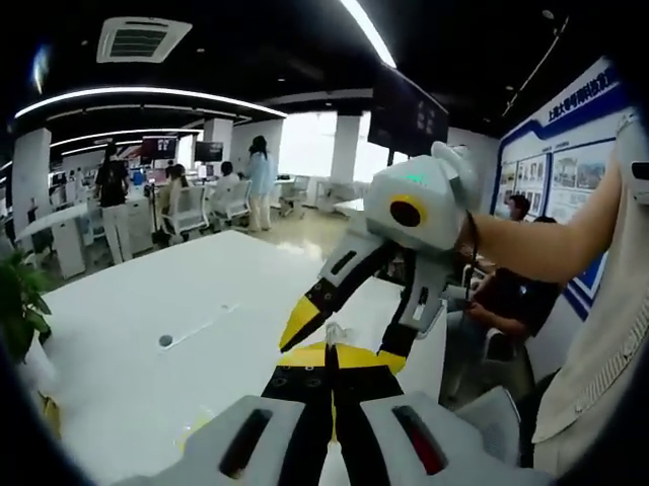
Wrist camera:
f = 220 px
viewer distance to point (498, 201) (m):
3.1
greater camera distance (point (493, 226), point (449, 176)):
point (493, 226)
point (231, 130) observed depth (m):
5.8
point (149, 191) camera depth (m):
2.4
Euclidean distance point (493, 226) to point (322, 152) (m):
5.5
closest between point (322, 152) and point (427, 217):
point (427, 217)
